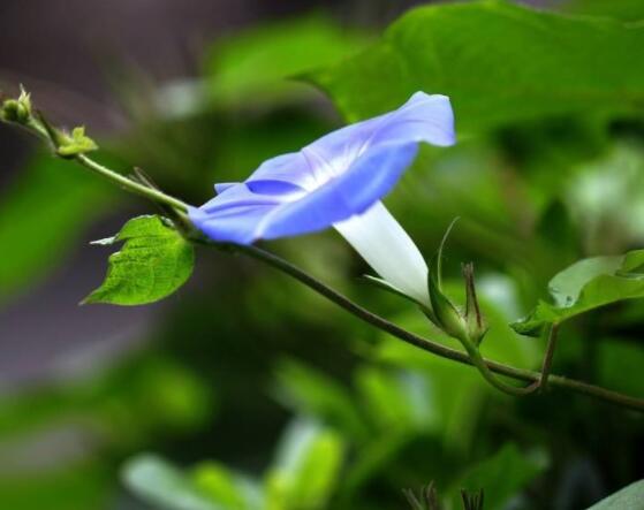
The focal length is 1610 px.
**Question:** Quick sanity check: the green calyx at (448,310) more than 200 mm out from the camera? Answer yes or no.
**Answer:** yes

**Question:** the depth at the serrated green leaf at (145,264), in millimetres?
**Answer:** 321 mm

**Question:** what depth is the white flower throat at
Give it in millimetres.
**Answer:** 329 mm

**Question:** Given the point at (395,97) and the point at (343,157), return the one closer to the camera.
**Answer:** the point at (343,157)

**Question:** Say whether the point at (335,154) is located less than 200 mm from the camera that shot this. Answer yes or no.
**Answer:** no

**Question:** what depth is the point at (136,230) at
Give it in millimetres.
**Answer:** 319 mm

